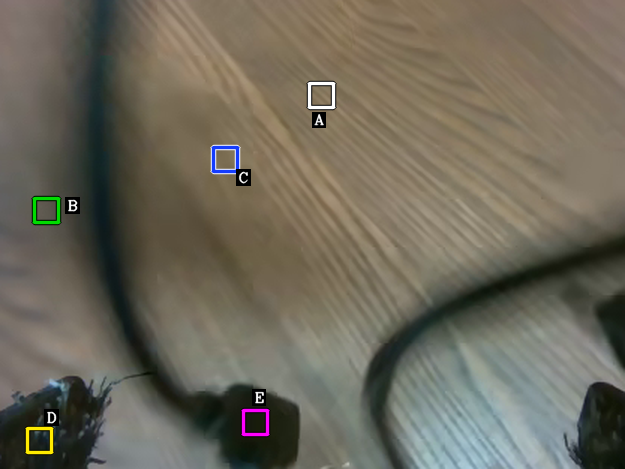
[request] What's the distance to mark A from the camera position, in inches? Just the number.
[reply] 12
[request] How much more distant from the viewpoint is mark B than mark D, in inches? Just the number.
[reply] 8
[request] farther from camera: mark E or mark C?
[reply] mark C
